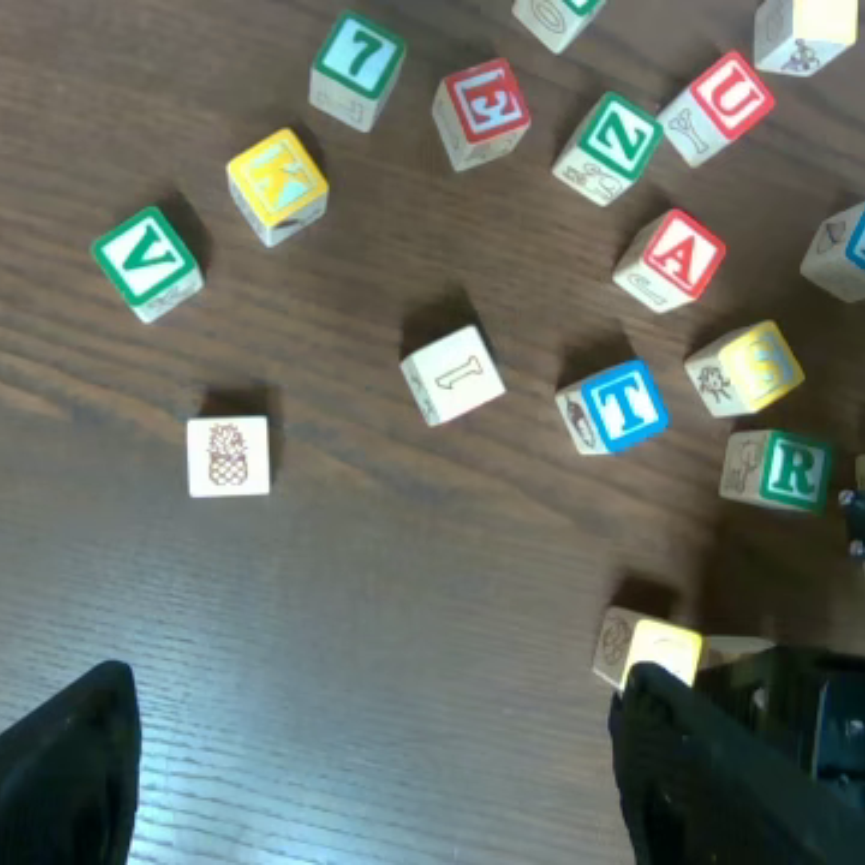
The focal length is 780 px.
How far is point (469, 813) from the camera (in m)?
0.33
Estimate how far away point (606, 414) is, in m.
0.32
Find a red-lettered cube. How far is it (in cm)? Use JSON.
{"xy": [671, 260], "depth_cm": 32.4}
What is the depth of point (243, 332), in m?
0.33
